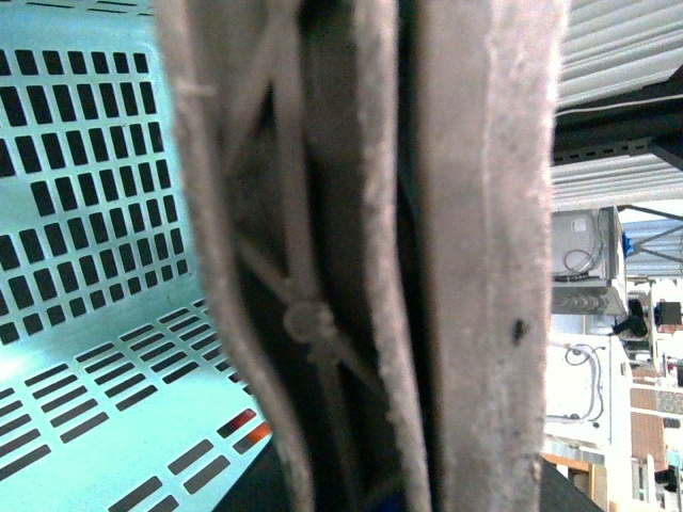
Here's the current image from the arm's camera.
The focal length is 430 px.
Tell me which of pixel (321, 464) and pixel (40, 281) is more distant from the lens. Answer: pixel (40, 281)
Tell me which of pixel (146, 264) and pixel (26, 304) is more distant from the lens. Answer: pixel (146, 264)
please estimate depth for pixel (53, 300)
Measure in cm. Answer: 15 centimetres
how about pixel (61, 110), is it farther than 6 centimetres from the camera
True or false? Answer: true
